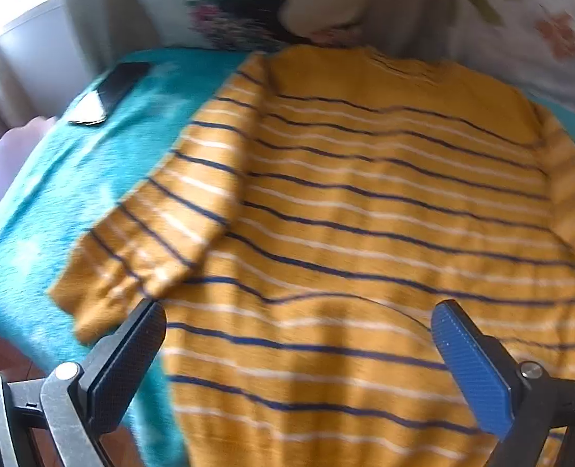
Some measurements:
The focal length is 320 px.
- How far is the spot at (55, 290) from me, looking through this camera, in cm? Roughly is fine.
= 23
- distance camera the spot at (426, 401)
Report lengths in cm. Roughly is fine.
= 17
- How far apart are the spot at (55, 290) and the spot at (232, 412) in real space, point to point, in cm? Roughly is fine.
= 19
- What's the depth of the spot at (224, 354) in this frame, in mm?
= 210
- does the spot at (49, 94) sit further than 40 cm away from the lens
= yes
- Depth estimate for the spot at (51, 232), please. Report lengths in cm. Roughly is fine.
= 28
